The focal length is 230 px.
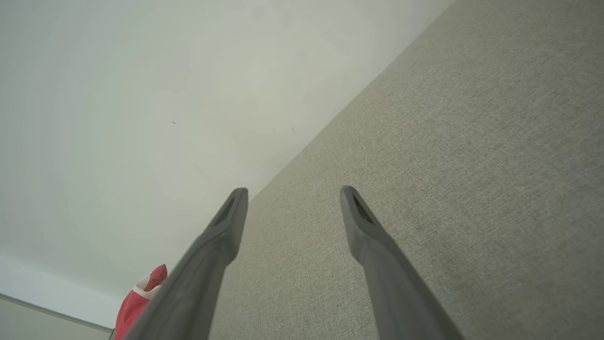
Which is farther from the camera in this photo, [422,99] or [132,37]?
[132,37]

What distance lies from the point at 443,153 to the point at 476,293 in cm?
10.8

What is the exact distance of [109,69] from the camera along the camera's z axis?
516 millimetres

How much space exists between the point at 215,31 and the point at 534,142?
0.551 m

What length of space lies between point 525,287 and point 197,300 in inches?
6.36

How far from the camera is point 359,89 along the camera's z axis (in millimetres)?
558

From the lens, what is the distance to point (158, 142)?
0.613 m

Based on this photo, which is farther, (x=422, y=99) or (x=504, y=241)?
(x=422, y=99)

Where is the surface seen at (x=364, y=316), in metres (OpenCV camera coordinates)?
(0.048, 0.111, 0.173)

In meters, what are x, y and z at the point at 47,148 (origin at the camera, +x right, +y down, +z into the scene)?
(-0.703, -0.055, 0.609)

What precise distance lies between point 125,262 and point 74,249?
0.600ft

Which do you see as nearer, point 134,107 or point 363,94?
point 363,94

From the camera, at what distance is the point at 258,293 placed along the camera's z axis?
10.96 inches

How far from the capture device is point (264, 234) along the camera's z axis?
1.147ft

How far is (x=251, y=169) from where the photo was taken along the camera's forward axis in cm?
66.4

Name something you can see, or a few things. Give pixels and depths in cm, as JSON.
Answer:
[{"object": "garment", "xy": [139, 298], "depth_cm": 46.8}]

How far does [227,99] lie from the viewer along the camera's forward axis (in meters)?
0.560

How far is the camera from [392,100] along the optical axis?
0.299 meters
